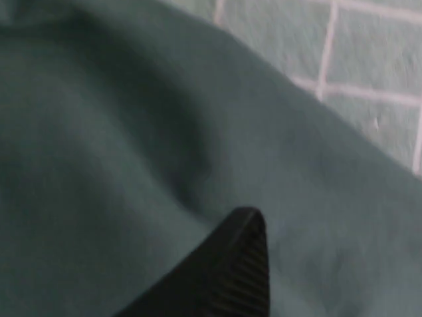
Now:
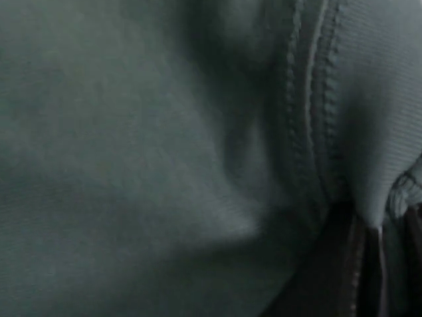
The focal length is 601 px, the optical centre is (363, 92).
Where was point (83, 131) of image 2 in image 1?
out of view
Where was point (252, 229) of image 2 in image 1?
out of view
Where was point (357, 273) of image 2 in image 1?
on the gripper
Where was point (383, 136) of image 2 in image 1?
out of view
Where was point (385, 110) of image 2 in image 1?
out of view
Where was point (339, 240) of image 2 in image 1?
on the gripper
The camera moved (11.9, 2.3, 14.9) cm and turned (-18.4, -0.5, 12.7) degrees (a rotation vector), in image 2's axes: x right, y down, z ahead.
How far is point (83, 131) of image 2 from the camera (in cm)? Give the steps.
Match in image 1: out of view, so can't triangulate
Depth ≈ 10.8 cm
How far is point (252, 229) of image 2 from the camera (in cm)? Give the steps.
Match in image 1: out of view, so can't triangulate
Depth ≈ 11.8 cm
